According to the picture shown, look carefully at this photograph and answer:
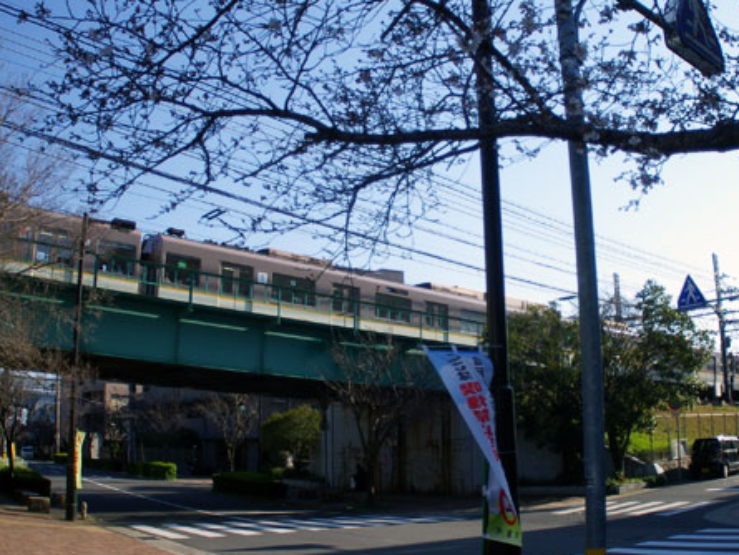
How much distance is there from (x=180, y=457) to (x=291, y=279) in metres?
44.8

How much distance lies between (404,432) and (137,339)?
1767cm

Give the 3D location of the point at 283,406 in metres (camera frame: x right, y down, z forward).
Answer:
(-6.25, 9.38, 53.52)

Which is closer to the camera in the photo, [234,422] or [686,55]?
[686,55]

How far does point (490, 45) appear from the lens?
6026mm

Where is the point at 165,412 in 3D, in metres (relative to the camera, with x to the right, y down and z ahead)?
(-16.50, 10.99, 60.10)

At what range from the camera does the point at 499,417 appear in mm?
6654

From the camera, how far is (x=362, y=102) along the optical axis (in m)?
6.41

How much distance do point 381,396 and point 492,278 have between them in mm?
23025

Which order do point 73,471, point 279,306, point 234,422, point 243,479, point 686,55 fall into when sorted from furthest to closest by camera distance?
point 234,422 → point 243,479 → point 279,306 → point 73,471 → point 686,55

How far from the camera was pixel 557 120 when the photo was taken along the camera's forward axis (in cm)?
555

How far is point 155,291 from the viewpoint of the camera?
82.7ft

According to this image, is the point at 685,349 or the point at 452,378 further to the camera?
the point at 685,349

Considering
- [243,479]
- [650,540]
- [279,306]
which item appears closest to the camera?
[650,540]

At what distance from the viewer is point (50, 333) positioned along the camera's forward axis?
2387 centimetres

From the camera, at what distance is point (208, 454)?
68270 millimetres

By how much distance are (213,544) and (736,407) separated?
4261 cm

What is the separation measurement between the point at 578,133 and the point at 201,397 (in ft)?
194

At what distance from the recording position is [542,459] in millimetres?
34033

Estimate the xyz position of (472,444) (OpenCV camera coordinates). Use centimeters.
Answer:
(485, 786, 3408)

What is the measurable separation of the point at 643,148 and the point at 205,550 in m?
14.3

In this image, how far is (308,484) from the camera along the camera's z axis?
34877 mm
